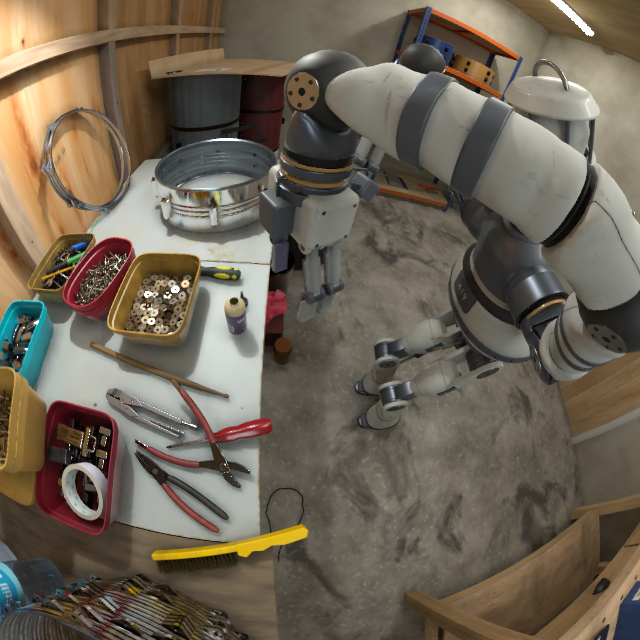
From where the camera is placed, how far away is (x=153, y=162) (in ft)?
2.834

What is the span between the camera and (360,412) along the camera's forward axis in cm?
126.2

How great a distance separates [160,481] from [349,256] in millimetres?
1707

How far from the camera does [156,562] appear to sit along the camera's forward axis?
0.889ft

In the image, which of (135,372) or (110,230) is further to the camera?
(110,230)

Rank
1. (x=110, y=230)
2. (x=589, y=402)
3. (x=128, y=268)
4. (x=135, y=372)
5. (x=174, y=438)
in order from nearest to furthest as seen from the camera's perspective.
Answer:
(x=174, y=438) → (x=135, y=372) → (x=128, y=268) → (x=110, y=230) → (x=589, y=402)

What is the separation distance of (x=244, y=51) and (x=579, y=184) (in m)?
2.679

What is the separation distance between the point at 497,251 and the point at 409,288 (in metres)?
1.383

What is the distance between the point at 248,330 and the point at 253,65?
1.361 metres

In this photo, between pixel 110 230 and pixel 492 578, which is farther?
pixel 492 578

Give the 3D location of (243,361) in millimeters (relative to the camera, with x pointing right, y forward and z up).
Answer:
(-144, 504, -78)

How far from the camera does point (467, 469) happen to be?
1.162 m

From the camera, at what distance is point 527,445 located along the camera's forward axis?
1.273m

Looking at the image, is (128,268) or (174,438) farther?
(128,268)

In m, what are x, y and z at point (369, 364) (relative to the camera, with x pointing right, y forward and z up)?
(0.257, 1.414, -0.231)

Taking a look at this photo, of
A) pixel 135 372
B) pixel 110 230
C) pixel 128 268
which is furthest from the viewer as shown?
pixel 110 230

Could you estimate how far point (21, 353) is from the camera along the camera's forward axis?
336 millimetres

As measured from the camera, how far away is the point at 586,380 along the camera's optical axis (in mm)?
1311

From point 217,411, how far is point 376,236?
6.140 feet

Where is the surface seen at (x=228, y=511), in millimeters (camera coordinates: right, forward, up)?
(-146, 353, -306)

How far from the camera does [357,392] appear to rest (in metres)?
1.301

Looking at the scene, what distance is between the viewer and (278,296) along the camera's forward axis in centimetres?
130.2

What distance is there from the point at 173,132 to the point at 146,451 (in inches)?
57.72
